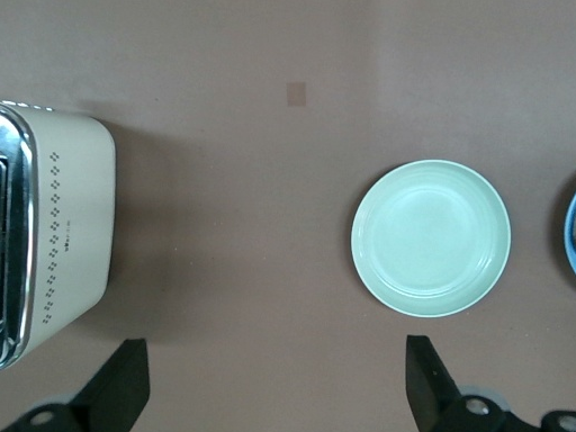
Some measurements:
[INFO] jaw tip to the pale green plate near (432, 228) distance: 425 millimetres
